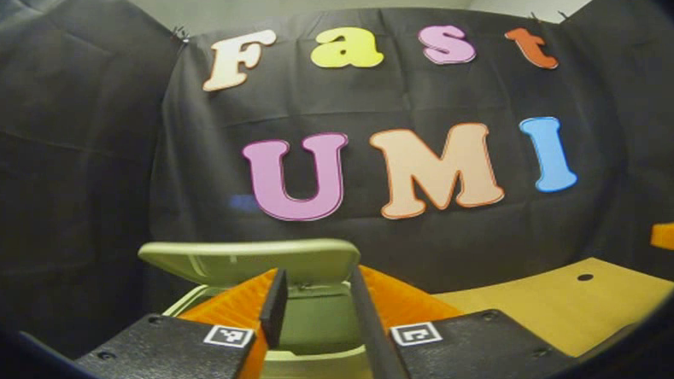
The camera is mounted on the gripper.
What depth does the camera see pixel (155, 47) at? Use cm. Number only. 75.8
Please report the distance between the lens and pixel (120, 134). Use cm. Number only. 62.0
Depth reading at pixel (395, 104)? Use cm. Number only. 75.5
